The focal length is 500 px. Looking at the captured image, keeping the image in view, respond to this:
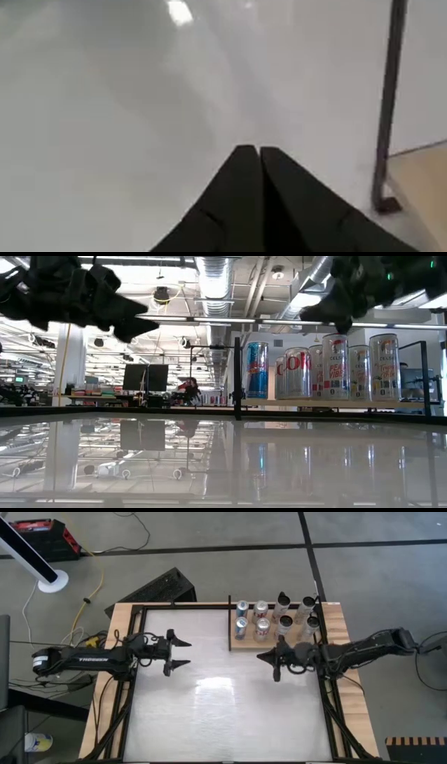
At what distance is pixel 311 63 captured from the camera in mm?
456

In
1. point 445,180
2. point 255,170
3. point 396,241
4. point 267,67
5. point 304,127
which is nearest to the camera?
point 396,241

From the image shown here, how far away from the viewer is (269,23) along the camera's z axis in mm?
515

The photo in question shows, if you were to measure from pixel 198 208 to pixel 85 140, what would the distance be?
1.146 ft

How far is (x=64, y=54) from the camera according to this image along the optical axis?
512 millimetres

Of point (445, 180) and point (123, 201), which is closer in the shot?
point (445, 180)

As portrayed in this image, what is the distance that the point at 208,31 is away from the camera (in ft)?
1.695

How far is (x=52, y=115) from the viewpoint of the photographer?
1.430 feet

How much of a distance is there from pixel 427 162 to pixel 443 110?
0.119 metres

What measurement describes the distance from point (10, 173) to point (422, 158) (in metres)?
0.299

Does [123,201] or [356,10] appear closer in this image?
[123,201]

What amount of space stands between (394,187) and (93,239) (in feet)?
0.633

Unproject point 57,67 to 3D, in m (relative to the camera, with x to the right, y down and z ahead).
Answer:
(-0.169, -0.059, 0.493)

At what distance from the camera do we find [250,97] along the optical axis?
0.428 m

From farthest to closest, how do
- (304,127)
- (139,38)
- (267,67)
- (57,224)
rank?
(139,38) > (267,67) > (304,127) > (57,224)

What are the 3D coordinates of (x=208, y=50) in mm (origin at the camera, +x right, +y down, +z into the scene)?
(-16, -75, 489)

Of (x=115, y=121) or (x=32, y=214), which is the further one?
(x=115, y=121)

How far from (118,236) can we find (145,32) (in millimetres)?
262

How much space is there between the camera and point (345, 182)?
1.138 feet

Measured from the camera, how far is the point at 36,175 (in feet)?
1.254

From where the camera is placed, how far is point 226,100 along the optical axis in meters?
0.428

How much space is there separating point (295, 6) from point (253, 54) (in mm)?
100

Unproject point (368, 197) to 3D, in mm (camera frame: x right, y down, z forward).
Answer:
(96, 47, 335)
